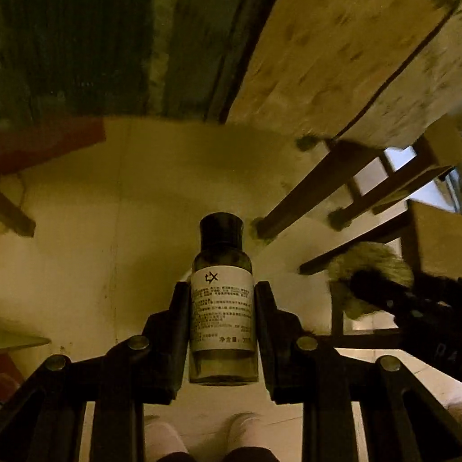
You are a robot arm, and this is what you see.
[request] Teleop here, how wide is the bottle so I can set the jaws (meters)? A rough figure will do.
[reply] 0.02 metres
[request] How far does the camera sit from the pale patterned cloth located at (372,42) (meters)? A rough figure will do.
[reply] 0.16 metres
